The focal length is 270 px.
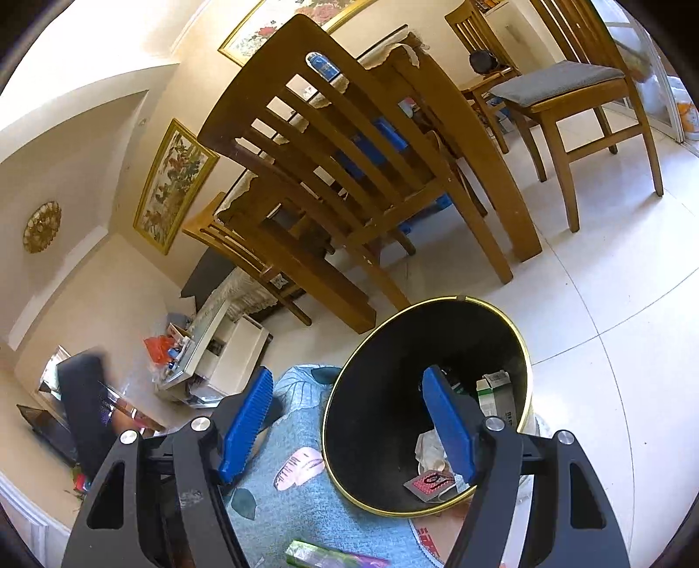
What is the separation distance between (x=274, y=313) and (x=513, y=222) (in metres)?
1.90

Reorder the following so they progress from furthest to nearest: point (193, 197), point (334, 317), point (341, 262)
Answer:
point (193, 197)
point (341, 262)
point (334, 317)

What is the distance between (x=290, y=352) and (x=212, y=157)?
2061mm

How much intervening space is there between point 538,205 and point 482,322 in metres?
0.90

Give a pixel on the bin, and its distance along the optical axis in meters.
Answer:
[522, 350], 0.187 meters

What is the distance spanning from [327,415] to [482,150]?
679mm

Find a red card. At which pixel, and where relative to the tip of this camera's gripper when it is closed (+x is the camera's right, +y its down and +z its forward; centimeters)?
(430, 483), offset (11.3, 20.6, 15.3)

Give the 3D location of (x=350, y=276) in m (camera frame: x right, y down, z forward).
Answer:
(0.032, -0.144, 1.588)

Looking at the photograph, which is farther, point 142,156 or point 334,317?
point 142,156

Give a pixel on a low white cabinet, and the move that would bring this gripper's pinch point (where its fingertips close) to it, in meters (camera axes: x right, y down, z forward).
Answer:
[223, 350], offset (-0.799, 0.289, 1.483)

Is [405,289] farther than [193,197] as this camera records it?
No

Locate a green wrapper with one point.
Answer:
(319,555)

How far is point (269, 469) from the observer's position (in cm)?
27.4

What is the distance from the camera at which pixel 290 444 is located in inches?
11.12

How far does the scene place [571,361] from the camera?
1.505ft

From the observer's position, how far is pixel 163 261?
3.28m

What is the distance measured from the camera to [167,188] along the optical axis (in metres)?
2.42

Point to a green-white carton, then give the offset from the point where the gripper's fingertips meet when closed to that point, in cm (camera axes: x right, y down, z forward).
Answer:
(496, 393), offset (19.6, 8.5, 16.5)

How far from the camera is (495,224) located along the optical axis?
93.5 cm

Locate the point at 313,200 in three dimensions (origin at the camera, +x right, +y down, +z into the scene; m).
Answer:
(-0.088, -0.282, 0.716)

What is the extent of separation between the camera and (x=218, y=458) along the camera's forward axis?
74 mm

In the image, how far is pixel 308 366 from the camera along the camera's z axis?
0.41 metres
